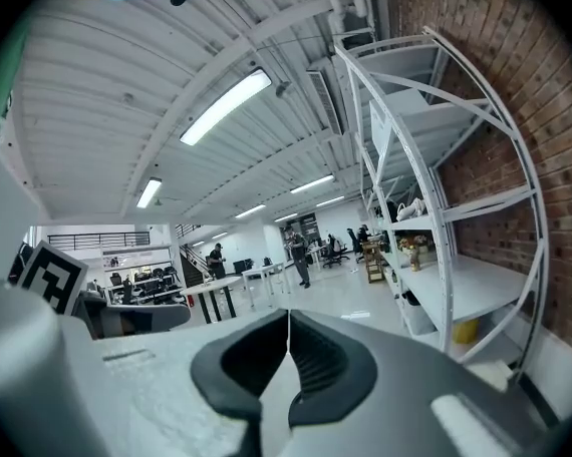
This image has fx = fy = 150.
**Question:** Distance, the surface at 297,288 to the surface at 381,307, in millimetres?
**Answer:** Going straight from the surface at 297,288 to the surface at 381,307 covers 2298 millimetres.

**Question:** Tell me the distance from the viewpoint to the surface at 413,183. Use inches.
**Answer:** From the viewpoint of this photo, the surface at 413,183 is 60.8 inches away.

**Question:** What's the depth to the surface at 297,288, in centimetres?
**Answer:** The z-distance from the camera to the surface at 297,288 is 363.3 centimetres.

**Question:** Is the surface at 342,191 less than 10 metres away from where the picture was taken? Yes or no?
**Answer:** Yes.

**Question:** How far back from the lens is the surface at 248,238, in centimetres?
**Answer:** Looking through the camera, the surface at 248,238 is about 480.5 centimetres away.

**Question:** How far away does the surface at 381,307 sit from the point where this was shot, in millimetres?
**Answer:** The estimated depth of the surface at 381,307 from the camera is 1595 millimetres.

